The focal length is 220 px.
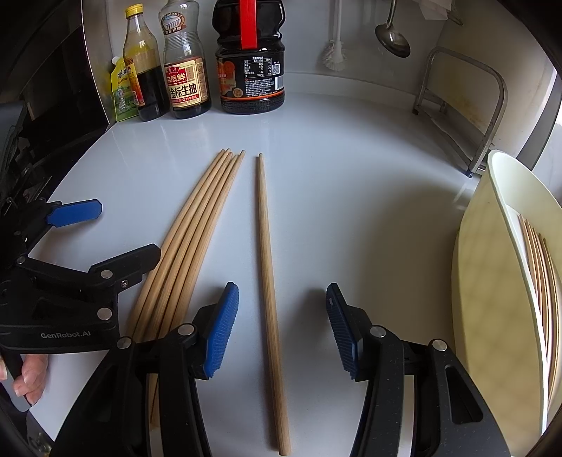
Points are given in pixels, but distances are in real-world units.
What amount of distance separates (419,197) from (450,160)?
0.15 metres

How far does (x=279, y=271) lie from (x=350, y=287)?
1.85 inches

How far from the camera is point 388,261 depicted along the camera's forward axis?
14.1 centimetres

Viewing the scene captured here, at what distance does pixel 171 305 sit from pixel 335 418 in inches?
4.62

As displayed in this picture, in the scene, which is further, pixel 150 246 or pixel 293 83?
pixel 293 83

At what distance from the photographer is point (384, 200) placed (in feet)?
0.58

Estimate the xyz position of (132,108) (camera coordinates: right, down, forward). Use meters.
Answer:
(-0.326, -0.286, 0.319)

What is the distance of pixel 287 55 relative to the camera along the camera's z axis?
11.46 inches

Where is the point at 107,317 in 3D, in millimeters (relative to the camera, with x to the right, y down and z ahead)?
(-72, 32, 62)

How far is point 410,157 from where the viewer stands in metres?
0.22

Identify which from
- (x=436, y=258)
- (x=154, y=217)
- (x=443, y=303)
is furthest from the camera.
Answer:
(x=154, y=217)

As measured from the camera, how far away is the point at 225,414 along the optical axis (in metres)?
0.09

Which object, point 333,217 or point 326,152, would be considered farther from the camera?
point 326,152

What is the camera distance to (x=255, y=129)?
0.812ft

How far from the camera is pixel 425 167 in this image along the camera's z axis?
0.701ft

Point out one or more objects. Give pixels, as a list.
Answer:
- cream tray (502, 266)
- brush (334, 46)
- ladle (392, 35)

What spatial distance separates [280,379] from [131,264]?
106 millimetres

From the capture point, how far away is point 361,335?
2.95 inches
